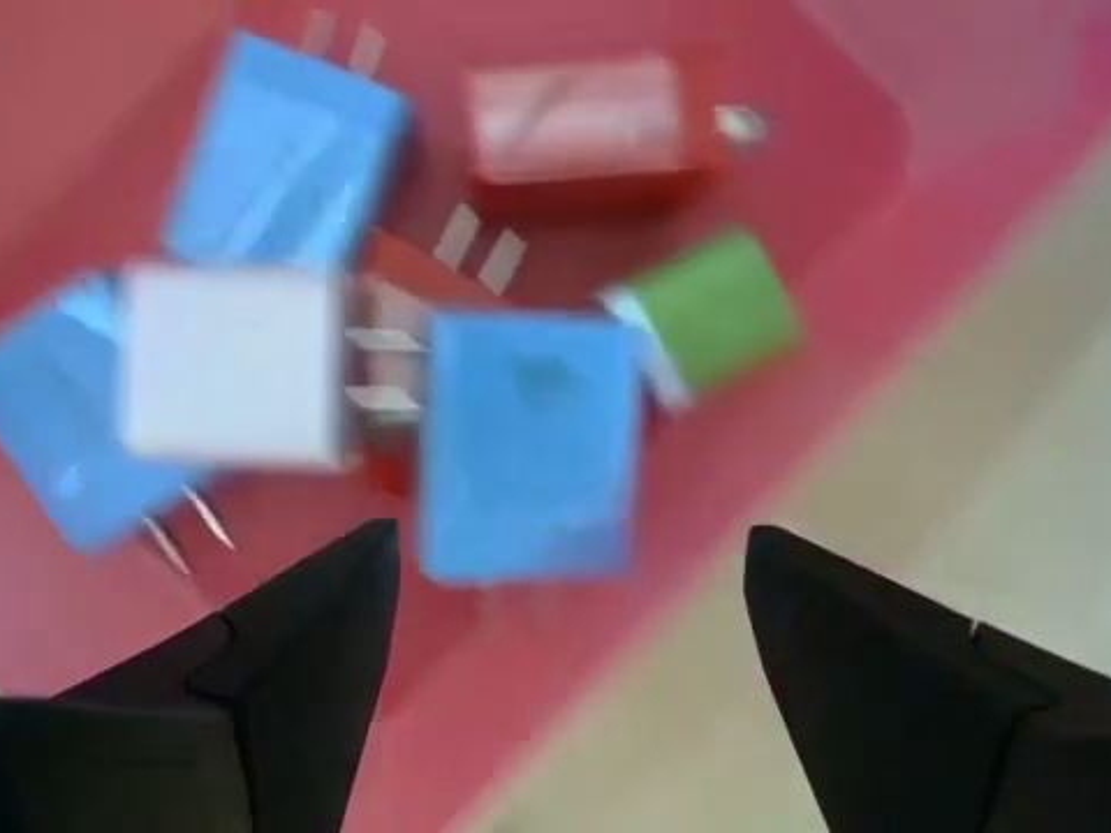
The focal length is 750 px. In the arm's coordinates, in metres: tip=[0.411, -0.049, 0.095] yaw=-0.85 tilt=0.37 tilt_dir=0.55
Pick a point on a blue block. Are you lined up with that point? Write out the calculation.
Blue block: at (531, 429)
Where the gripper would land: (534, 517)
Offset right in the picture ≈ 0.000 m
Offset up in the picture ≈ 0.018 m
Picture right, in the arm's axes = (cos(yaw), sin(yaw)) = (cos(-0.85), sin(-0.85)) = (0.660, -0.751)
Picture up, in the arm's axes = (-sin(yaw), cos(yaw)) = (0.751, 0.660)
Move = offset right × picture right + offset up × picture up = 0.000 × (0.660, -0.751) + 0.018 × (0.751, 0.660) = (0.014, 0.012) m
New position = tip + move = (0.411, -0.049) + (0.014, 0.012) = (0.425, -0.037) m
Length of the move = √(0.014² + 0.012²) = 0.018 m
Lined up (within 0.02 m)? 0.018 < 0.02, so yes
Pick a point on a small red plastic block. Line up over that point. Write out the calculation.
Small red plastic block: at (598, 142)
Where the gripper would land: (534, 517)
Offset right in the picture ≈ 0.015 m
Offset up in the picture ≈ 0.080 m
Picture right, in the arm's axes = (cos(yaw), sin(yaw)) = (cos(-0.85), sin(-0.85)) = (0.660, -0.751)
Picture up, in the arm's axes = (-sin(yaw), cos(yaw)) = (0.751, 0.660)
Move = offset right × picture right + offset up × picture up = 0.015 × (0.660, -0.751) + 0.080 × (0.751, 0.660) = (0.070, 0.042) m
New position = tip + move = (0.411, -0.049) + (0.070, 0.042) = (0.481, -0.007) m
Length of the move = √(0.070² + 0.042²) = 0.082 m
Lined up already (within 0.02 m)? 0.082 ≥ 0.02, so no
